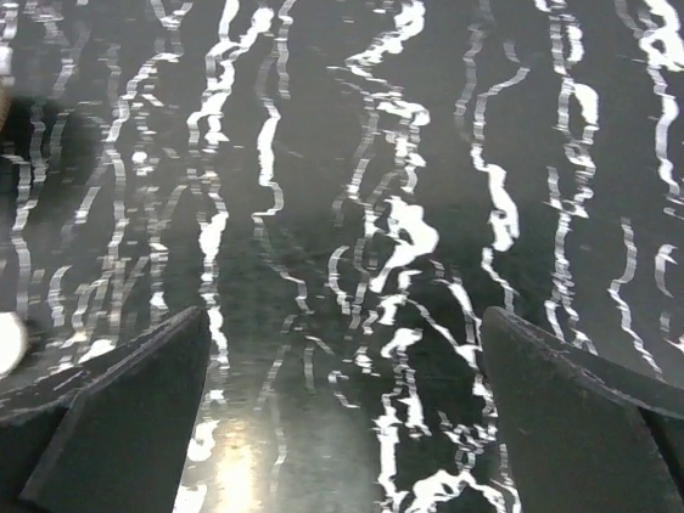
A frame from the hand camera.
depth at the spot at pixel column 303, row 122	313 millimeters.
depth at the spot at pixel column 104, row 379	90 millimeters.
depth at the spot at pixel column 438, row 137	292 millimeters.
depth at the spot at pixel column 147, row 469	105 millimeters.
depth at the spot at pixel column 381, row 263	279 millimeters.
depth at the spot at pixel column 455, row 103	296 millimeters.
